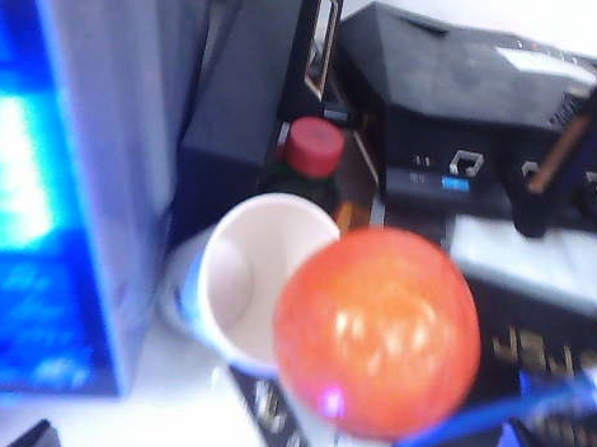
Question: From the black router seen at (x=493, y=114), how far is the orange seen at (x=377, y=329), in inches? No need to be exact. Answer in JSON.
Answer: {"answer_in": 7}

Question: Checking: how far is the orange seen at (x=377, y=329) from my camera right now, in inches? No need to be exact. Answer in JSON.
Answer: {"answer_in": 7}

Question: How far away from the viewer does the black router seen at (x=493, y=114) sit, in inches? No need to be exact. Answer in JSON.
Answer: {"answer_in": 12}

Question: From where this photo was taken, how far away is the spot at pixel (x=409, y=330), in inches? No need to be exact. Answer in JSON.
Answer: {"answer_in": 7}

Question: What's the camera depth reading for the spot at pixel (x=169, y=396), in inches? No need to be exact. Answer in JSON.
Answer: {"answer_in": 11}

